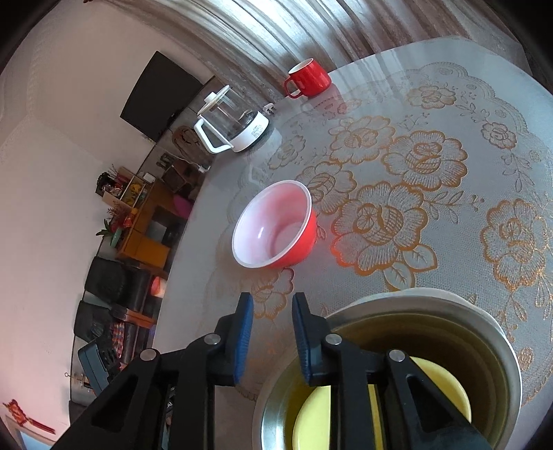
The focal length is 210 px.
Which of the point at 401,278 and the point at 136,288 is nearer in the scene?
the point at 401,278

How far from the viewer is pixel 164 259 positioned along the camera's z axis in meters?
2.475

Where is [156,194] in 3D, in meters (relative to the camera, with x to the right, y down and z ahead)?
(-1.563, -0.628, 2.534)

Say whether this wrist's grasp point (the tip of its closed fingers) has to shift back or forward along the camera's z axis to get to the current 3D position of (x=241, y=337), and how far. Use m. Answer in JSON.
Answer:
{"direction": "back", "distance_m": 0.050}

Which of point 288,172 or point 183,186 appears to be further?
point 183,186

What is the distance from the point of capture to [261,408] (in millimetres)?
117

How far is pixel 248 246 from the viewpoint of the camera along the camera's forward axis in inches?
10.30

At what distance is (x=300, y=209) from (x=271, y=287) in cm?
10.1

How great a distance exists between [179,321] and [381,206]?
38.9cm

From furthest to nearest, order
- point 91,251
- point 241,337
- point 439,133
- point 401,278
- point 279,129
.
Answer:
point 91,251 > point 279,129 > point 439,133 > point 401,278 > point 241,337

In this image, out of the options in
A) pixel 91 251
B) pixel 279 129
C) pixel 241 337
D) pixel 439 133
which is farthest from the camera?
pixel 91 251

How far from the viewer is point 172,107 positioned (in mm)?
1601

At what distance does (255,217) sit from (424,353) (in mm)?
241

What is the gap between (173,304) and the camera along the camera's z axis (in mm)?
409

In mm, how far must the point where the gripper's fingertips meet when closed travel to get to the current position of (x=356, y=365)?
74

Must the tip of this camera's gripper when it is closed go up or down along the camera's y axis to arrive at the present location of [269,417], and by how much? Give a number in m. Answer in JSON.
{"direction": "down", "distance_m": 0.089}

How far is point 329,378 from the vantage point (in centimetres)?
6.5

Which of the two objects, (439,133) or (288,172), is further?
(288,172)

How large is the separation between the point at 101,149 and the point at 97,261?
60.10 inches

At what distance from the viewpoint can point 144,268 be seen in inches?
89.85

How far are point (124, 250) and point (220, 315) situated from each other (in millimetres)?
2484

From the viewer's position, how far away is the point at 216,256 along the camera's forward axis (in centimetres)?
37.5

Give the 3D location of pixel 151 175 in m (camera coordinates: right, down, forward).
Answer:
(-1.682, -0.915, 2.517)

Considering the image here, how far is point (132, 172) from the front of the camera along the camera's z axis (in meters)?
2.482

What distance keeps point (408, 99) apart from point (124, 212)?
312.6cm

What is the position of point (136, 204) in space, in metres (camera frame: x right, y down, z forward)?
(-1.906, -0.515, 2.518)

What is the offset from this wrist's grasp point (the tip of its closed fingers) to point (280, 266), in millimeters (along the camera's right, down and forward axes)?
(9, -8, 110)
